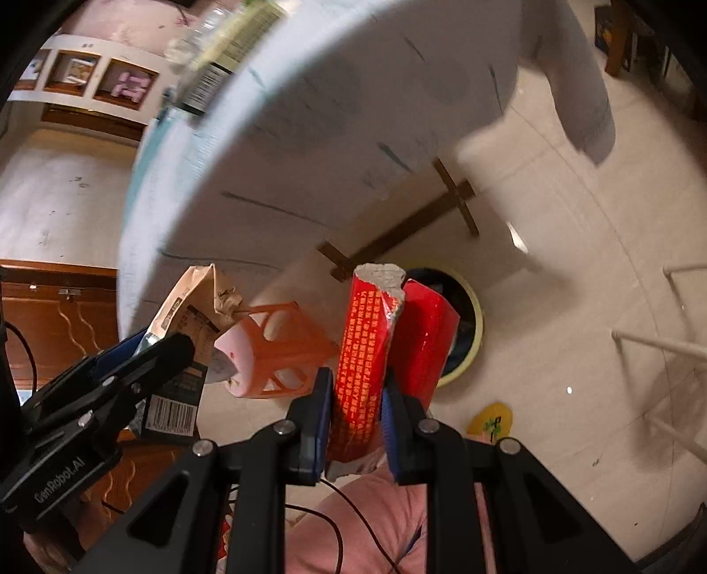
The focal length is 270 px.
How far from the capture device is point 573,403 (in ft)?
1.585

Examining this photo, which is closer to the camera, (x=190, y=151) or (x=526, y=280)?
(x=190, y=151)

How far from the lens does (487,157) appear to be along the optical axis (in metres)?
0.626

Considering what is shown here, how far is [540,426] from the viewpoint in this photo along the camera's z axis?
527mm

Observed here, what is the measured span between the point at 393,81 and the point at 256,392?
755mm

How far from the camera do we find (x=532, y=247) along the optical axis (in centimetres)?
56.9

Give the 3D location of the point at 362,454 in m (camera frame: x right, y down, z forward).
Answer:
(0.003, 0.062, 0.099)

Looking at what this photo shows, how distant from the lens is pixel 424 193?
745 mm

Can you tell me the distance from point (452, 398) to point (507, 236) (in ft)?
1.486

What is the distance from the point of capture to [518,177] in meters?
0.580

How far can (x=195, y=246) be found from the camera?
207 mm

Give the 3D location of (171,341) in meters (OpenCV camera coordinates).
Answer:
(-0.088, 0.018, 0.108)

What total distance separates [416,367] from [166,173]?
29.4cm

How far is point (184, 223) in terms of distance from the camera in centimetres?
17.9

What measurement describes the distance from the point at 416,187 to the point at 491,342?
0.499 metres

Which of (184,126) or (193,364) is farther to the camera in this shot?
(184,126)

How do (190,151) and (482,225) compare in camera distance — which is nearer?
(190,151)

